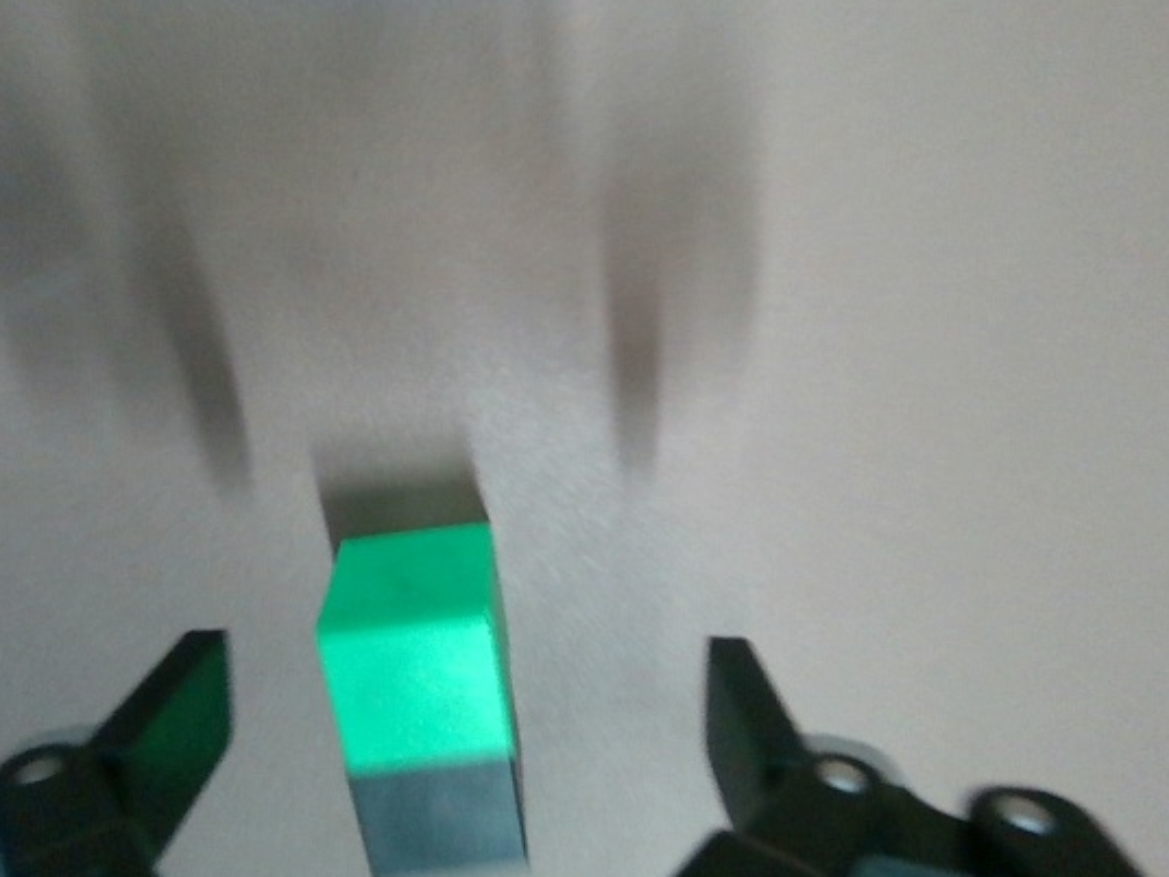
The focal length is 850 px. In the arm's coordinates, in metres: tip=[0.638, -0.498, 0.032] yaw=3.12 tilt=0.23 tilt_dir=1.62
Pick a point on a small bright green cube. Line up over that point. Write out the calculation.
Small bright green cube: at (413, 670)
Where the gripper would land: (468, 691)
Offset right in the image ≈ -0.010 m
Offset up in the image ≈ 0.005 m
Image right, in the arm's axes = (cos(yaw), sin(yaw)) = (cos(3.12), sin(3.12)) = (-1.000, 0.022)
Image up, in the arm's axes = (-sin(yaw), cos(yaw)) = (-0.022, -1.000)
Move = offset right × image right + offset up × image up = -0.010 × (-1.000, 0.022) + 0.005 × (-0.022, -1.000) = (0.010, -0.005) m
New position = tip + move = (0.638, -0.498) + (0.010, -0.005) = (0.648, -0.503) m
Distance to move = √(0.010² + (-0.005)²) = 0.011 m
Lined up to begin with (within 0.02 m)? 0.011 < 0.02, so yes
